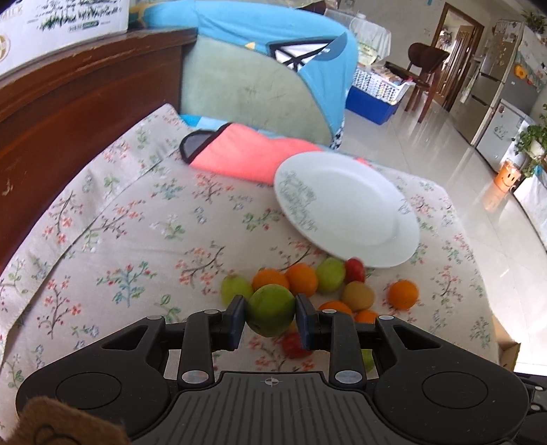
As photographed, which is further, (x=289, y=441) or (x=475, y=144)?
(x=475, y=144)

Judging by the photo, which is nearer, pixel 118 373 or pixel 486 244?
pixel 118 373

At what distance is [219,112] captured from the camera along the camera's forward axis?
47.8cm

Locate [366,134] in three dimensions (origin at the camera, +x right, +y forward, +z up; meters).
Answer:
(0.569, 1.474, 0.544)

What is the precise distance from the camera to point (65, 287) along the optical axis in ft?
0.598

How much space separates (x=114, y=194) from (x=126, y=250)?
95mm

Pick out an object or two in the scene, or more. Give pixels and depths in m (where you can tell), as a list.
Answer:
- plate (346, 208): 0.327 m
- pink cloth (244, 156): 0.339 m
- green fruit (270, 310): 0.130 m
- wooden headboard (62, 110)

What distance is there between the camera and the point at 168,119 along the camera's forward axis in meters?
0.390

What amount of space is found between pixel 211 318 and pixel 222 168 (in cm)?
25.4

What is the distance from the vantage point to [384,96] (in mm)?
1506

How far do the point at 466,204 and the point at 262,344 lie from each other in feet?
5.091

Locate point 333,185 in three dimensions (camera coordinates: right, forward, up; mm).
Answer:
(83, 354, 52)

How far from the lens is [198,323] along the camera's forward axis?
3.55 inches

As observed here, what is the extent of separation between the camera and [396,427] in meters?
0.038

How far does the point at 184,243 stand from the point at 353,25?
2454 millimetres

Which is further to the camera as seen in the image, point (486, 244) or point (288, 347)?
point (486, 244)

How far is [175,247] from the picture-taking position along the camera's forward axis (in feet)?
0.785

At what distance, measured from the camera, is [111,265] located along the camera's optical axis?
21.1 centimetres
